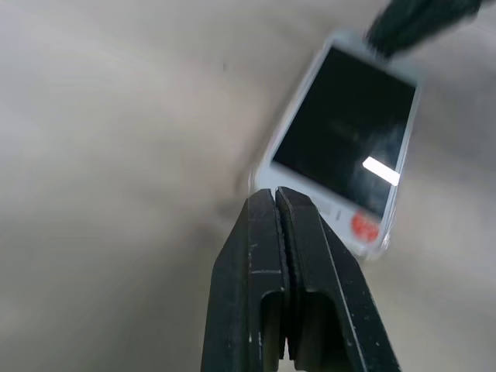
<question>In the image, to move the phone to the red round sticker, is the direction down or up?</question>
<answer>down</answer>
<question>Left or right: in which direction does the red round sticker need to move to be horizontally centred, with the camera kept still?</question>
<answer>left</answer>
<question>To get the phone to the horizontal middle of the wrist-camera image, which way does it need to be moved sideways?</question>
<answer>left</answer>
